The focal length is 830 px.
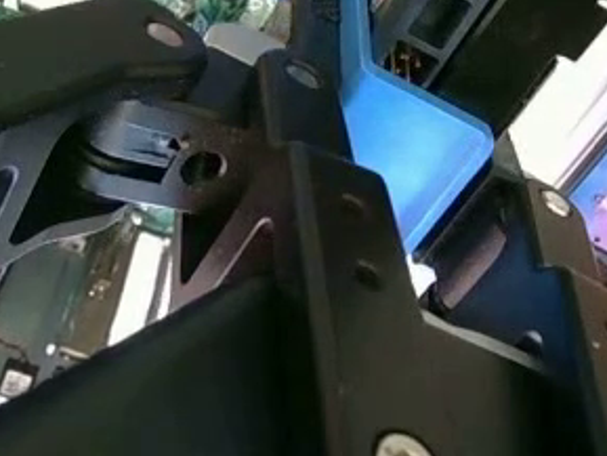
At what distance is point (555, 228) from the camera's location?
11.9cm

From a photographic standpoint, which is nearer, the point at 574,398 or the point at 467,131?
the point at 574,398

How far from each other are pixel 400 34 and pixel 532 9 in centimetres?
2.1

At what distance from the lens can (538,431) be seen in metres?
0.086

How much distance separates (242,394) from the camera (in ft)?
0.241

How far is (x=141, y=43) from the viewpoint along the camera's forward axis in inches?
4.03

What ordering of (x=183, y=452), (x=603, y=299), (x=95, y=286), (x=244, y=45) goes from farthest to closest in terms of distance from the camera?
(x=95, y=286) → (x=244, y=45) → (x=603, y=299) → (x=183, y=452)

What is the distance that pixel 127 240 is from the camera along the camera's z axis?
0.498m

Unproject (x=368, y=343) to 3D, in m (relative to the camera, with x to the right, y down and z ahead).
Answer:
(0.006, 0.010, 0.075)

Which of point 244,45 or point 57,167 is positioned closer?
point 57,167

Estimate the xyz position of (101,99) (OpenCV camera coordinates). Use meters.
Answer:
(-0.023, -0.015, 0.095)

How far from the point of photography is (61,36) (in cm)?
9.6

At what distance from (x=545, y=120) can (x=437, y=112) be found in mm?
382

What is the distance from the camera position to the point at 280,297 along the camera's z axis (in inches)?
3.26

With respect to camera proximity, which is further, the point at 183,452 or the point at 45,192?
the point at 45,192

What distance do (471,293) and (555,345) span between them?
0.030 m

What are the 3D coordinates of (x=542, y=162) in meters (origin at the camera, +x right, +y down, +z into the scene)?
(0.145, -0.040, 0.500)

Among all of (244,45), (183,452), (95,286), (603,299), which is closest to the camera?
(183,452)

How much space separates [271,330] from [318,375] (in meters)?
0.012

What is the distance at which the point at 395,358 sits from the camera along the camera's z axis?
2.96 inches

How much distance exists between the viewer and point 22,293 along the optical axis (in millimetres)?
430

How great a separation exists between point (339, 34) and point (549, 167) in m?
0.388

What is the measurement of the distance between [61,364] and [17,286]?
51mm
